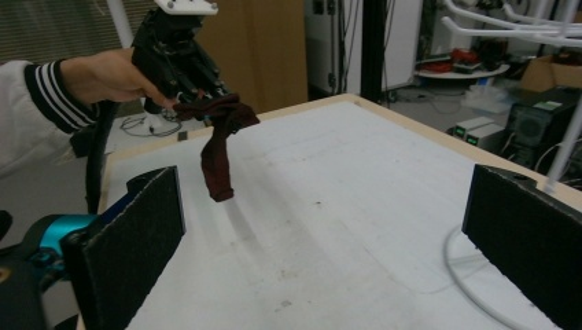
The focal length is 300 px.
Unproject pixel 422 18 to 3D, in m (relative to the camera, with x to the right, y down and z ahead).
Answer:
(1.242, -1.379, 2.806)

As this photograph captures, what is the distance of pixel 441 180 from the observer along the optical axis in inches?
15.95

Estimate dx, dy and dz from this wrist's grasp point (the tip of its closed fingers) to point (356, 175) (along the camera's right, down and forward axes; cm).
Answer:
(8.6, 0.9, 32.2)

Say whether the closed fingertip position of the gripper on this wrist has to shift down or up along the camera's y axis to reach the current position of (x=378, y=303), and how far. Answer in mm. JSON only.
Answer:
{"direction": "down", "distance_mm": 114}

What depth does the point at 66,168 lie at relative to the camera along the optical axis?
2092 millimetres

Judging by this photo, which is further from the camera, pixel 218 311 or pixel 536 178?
pixel 536 178

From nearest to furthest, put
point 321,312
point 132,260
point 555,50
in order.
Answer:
point 132,260, point 321,312, point 555,50

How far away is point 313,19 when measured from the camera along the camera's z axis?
2412mm

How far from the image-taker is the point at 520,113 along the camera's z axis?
4.585 feet

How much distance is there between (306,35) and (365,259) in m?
2.55

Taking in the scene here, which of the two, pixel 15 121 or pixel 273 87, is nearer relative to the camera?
pixel 15 121

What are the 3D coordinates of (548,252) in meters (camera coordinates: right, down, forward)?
(0.057, 0.020, 0.066)

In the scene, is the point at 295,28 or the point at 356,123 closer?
the point at 356,123

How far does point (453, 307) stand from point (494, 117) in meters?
2.42

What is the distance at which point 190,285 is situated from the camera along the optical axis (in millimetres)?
293

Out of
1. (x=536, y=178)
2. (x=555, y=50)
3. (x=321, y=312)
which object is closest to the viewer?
(x=321, y=312)

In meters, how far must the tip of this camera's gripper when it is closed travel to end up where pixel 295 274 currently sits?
0.21

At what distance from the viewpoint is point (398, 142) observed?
510 millimetres

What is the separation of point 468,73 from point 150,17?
303.6 centimetres

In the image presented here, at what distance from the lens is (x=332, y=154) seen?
1.619ft

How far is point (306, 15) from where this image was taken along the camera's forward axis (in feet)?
8.11

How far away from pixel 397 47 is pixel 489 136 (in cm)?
124.3

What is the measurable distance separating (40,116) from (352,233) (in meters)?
0.38

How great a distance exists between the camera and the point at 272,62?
2077 millimetres

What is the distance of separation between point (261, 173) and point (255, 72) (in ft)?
5.69

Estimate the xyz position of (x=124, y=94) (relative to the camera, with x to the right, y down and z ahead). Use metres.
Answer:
(-0.197, -0.083, 0.351)

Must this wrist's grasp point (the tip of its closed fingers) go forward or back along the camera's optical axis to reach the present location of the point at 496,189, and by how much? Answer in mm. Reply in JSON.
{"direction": "back", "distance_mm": 31}
